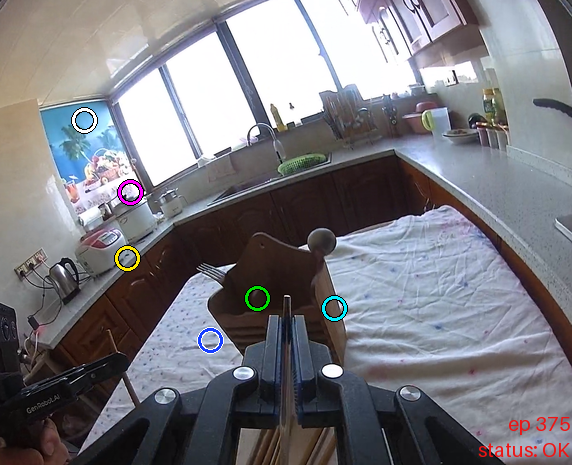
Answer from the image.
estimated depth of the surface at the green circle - 28.0 centimeters
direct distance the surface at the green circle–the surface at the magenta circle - 232.8 centimeters
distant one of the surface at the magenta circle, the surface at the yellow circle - the surface at the magenta circle
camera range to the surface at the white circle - 159.2 centimeters
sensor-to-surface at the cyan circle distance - 30.8 centimeters
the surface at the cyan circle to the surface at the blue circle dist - 27.0 centimeters
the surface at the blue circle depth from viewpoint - 44.1 centimeters
